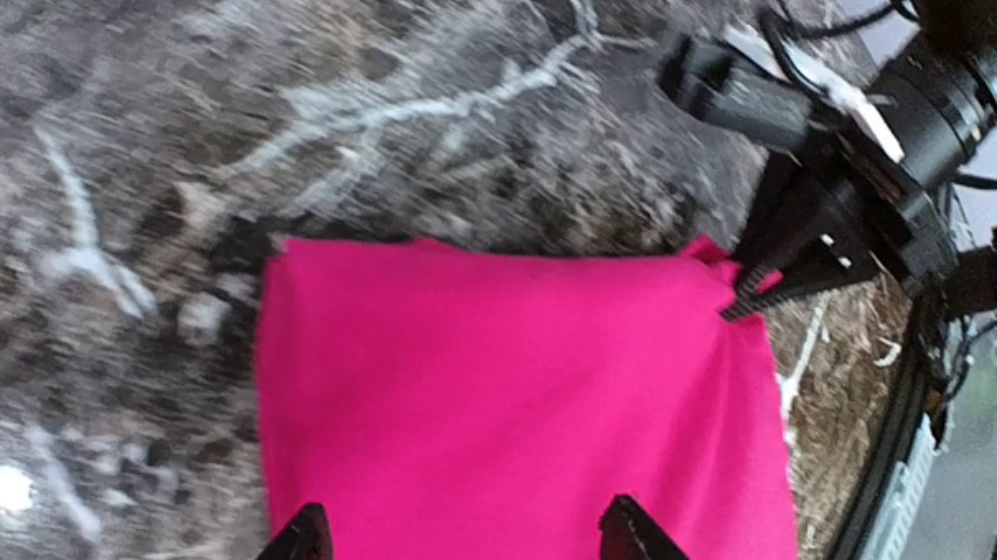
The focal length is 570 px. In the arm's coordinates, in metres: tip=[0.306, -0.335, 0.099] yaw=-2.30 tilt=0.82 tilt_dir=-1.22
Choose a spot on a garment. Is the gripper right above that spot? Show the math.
Garment: pixel (467, 402)
Where the gripper would land: (365, 478)
Offset right in the image ≈ 0.030 m
Offset up in the image ≈ 0.022 m
Image right, in the arm's axes = (cos(yaw), sin(yaw)) = (cos(-2.30), sin(-2.30)) = (-0.666, -0.746)
Image up, in the arm's axes = (-sin(yaw), cos(yaw)) = (0.746, -0.666)
Move = offset right × image right + offset up × image up = 0.030 × (-0.666, -0.746) + 0.022 × (0.746, -0.666) = (-0.004, -0.037) m
Goal = tip + move = (0.306, -0.335) + (-0.004, -0.037) = (0.302, -0.372) m
Distance to move = √((-0.004)² + (-0.037)²) = 0.037 m
Lined up (within 0.02 m)? 0.037 ≥ 0.02, so no
